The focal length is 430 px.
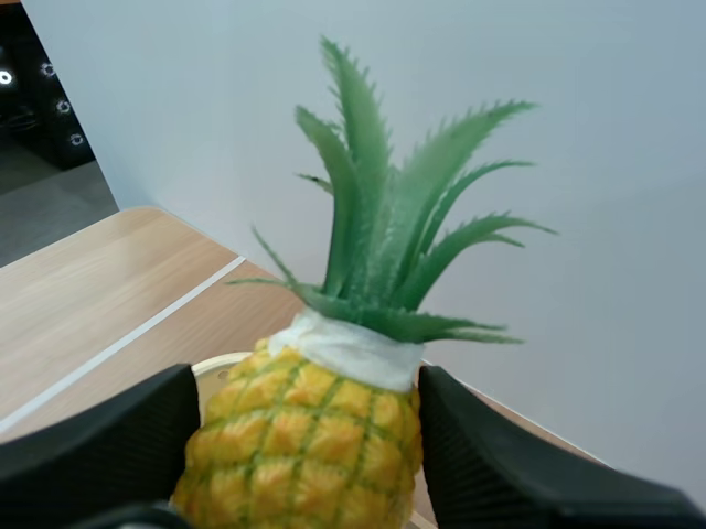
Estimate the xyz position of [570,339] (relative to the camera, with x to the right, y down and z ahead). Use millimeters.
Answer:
(170, 56, 335)

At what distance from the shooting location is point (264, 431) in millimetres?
87

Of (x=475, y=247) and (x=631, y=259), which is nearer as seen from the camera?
(x=631, y=259)

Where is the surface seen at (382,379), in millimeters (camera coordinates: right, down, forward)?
(6, 26, 99)

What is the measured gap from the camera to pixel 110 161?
0.668 metres

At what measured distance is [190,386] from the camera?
11.1 centimetres

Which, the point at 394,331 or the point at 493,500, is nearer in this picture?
the point at 493,500

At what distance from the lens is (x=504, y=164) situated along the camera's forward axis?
0.898ft

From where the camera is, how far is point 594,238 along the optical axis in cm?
27.6

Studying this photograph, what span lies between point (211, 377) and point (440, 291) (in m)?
0.214

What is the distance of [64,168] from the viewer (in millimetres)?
1978

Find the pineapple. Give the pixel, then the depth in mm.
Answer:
(303,442), 84 mm

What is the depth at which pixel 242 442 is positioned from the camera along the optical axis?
3.42 inches

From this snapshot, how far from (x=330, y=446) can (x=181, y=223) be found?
0.601 meters

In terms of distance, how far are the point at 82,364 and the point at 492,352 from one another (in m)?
0.412

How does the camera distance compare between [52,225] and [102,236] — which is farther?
[52,225]

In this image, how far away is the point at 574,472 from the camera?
0.062 meters

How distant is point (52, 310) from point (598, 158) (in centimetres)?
55.6
